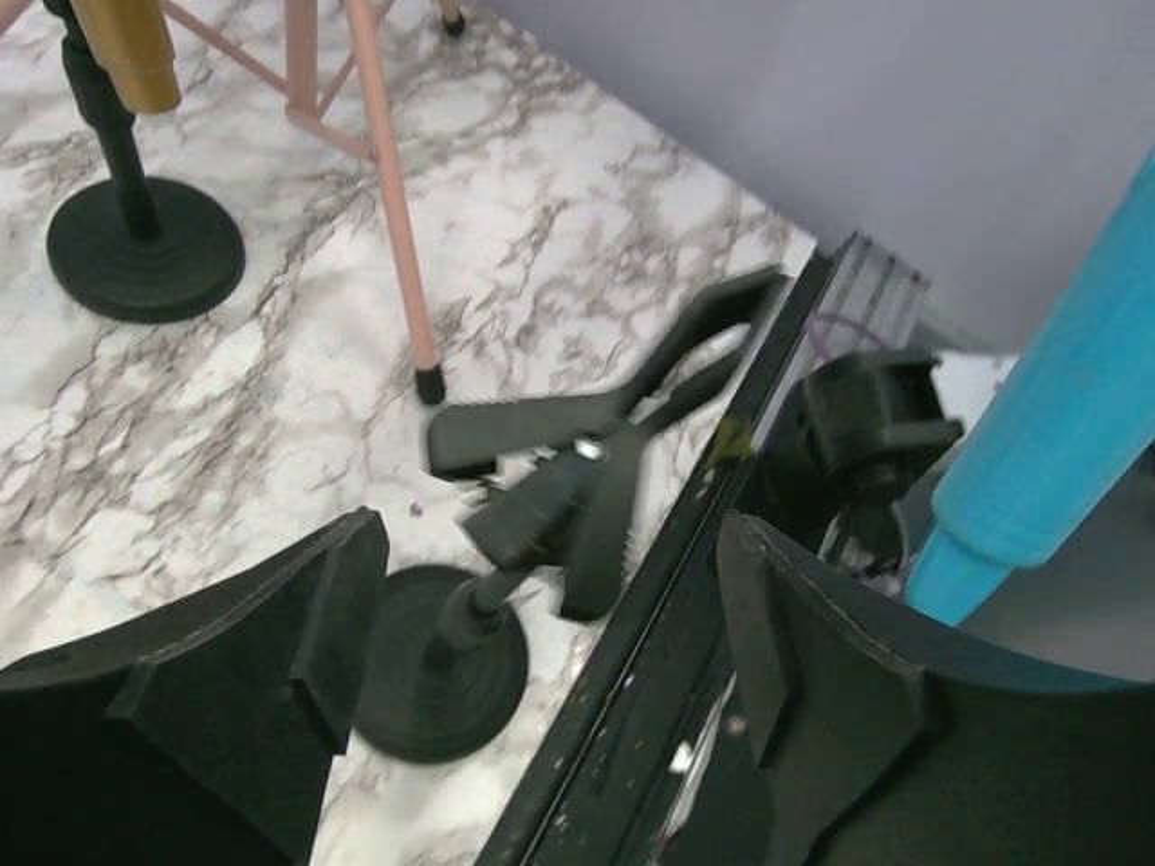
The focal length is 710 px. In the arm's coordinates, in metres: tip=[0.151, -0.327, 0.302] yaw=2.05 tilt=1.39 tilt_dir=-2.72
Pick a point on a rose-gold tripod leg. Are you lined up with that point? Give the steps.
Rose-gold tripod leg: pixel (379, 125)
Going straight down, the gripper lands at: (413, 714)
Offset right in the picture: about -0.065 m
Offset up in the picture: about 0.281 m
Picture right, in the arm's axes = (cos(yaw), sin(yaw)) = (cos(2.05), sin(2.05)) = (-0.461, 0.887)
Picture up, in the arm's axes = (-sin(yaw), cos(yaw)) = (-0.887, -0.461)
Move = offset right * picture right + offset up * picture up = -0.065 * (-0.461, 0.887) + 0.281 * (-0.887, -0.461) = (-0.219, -0.187) m
New position = tip + move = (0.151, -0.327) + (-0.219, -0.187) = (-0.068, -0.514) m
Distance to move = sqrt((-0.219)^2 + (-0.187)^2) = 0.288 m
Lined up (within 0.02 m)? 0.288 >= 0.02, so no
